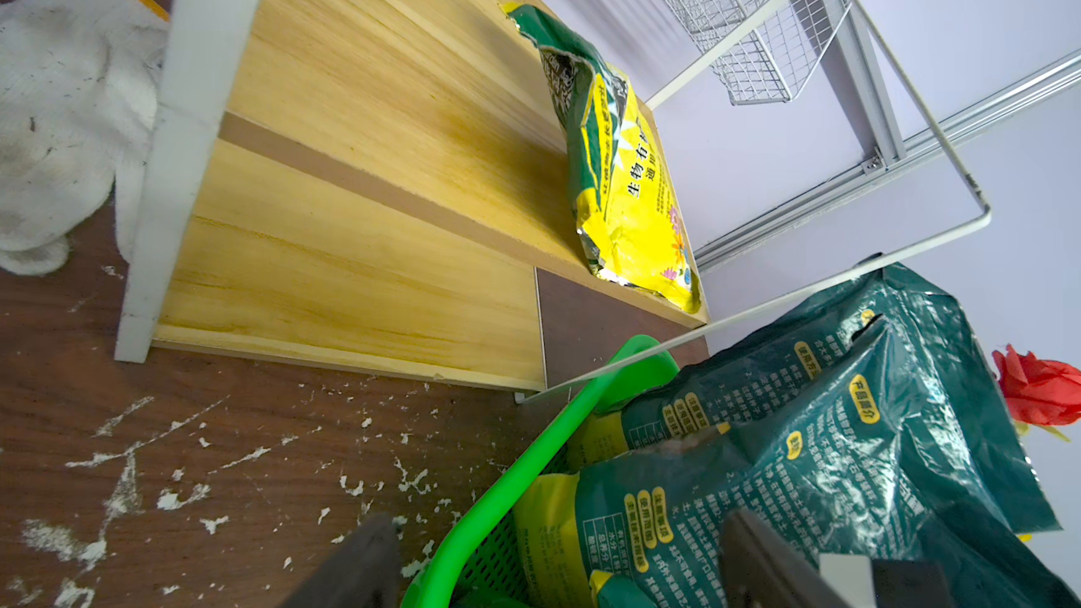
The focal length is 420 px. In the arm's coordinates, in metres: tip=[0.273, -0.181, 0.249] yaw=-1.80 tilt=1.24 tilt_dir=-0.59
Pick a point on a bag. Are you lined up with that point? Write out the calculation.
Bag: pixel (621, 185)
Where the gripper would land if it went straight down: (247, 581)
Offset right in the picture ≈ 0.037 m
Offset up in the picture ≈ 0.137 m
Picture right, in the arm's axes = (cos(yaw), sin(yaw)) = (cos(-1.80), sin(-1.80)) = (-0.227, -0.974)
Picture up, in the arm's axes = (-sin(yaw), cos(yaw)) = (0.974, -0.227)
Move = offset right × picture right + offset up × picture up = 0.037 × (-0.227, -0.974) + 0.137 × (0.974, -0.227) = (0.125, -0.067) m
Target = tip + move = (0.273, -0.181) + (0.125, -0.067) = (0.398, -0.248) m
Distance to move = √(0.125² + (-0.067)²) = 0.142 m
Lined up (within 0.02 m)? 0.142 ≥ 0.02, so no
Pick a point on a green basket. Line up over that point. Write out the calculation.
Green basket: pixel (485, 525)
Where the gripper would land if it went straight down: (247, 581)
Offset right in the picture ≈ 0.084 m
Offset up in the picture ≈ 0.025 m
Picture right, in the arm's axes = (cos(yaw), sin(yaw)) = (cos(-1.80), sin(-1.80)) = (-0.227, -0.974)
Picture up, in the arm's axes = (-sin(yaw), cos(yaw)) = (0.974, -0.227)
Move = offset right × picture right + offset up × picture up = 0.084 × (-0.227, -0.974) + 0.025 × (0.974, -0.227) = (0.005, -0.087) m
Target = tip + move = (0.273, -0.181) + (0.005, -0.087) = (0.278, -0.268) m
Distance to move = √(0.005² + (-0.087)²) = 0.087 m
Lined up before moving (within 0.02 m)? 0.087 ≥ 0.02, so no
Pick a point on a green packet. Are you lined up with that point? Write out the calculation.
Green packet: pixel (740, 386)
Where the gripper would land if it went straight down: (247, 581)
Offset right in the picture ≈ 0.186 m
Offset up in the picture ≈ 0.099 m
Picture right, in the arm's axes = (cos(yaw), sin(yaw)) = (cos(-1.80), sin(-1.80)) = (-0.227, -0.974)
Picture up, in the arm's axes = (-sin(yaw), cos(yaw)) = (0.974, -0.227)
Move = offset right × picture right + offset up × picture up = 0.186 × (-0.227, -0.974) + 0.099 × (0.974, -0.227) = (0.054, -0.204) m
Target = tip + move = (0.273, -0.181) + (0.054, -0.204) = (0.327, -0.385) m
Distance to move = √(0.054² + (-0.204)²) = 0.211 m
Lined up (within 0.02 m)? 0.211 ≥ 0.02, so no
